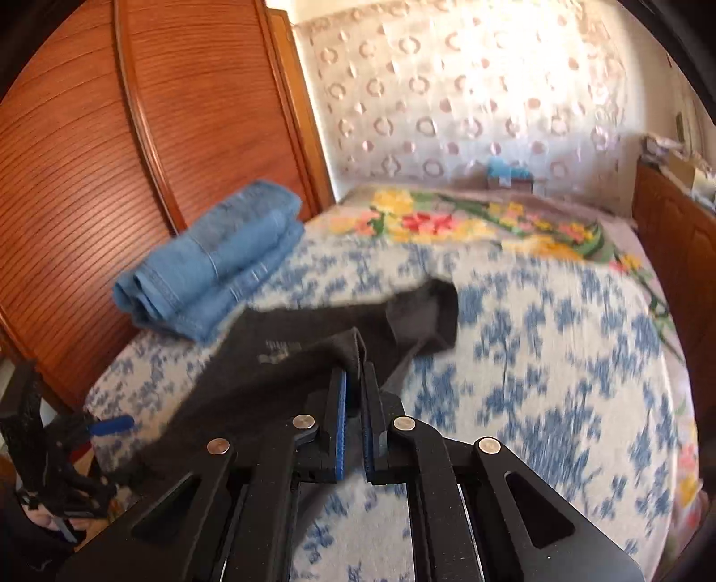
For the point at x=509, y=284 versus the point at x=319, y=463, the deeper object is the point at x=509, y=284.
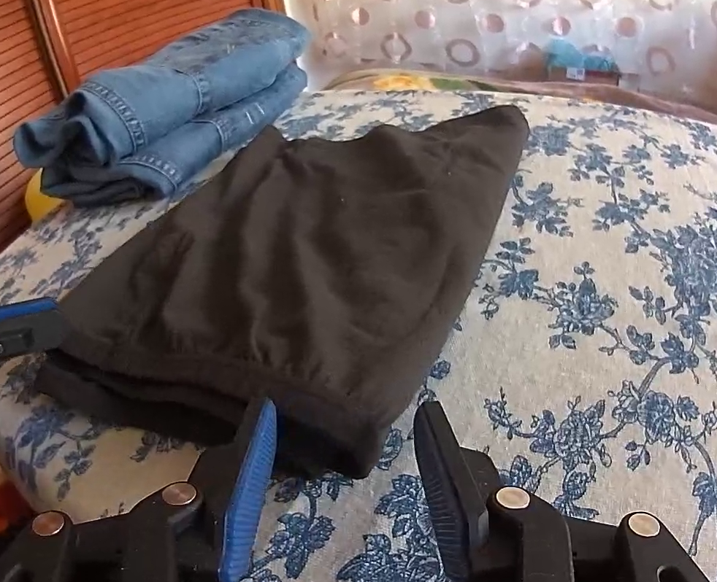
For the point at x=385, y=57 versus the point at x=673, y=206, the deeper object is the point at x=385, y=57.
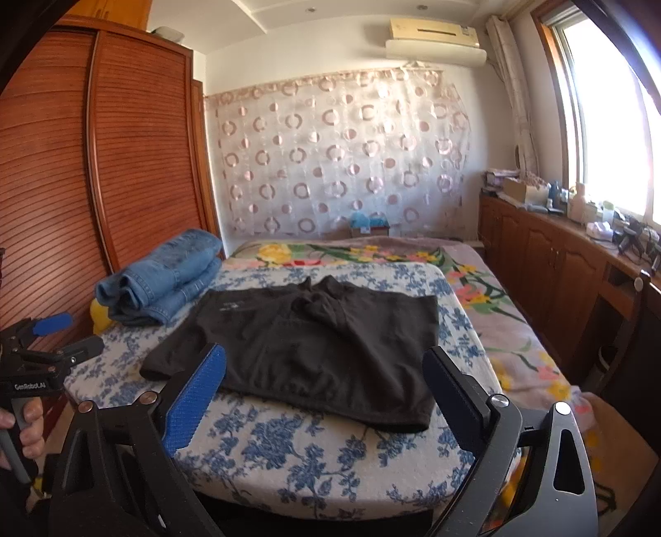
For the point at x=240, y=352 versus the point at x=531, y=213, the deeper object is the point at x=531, y=213.
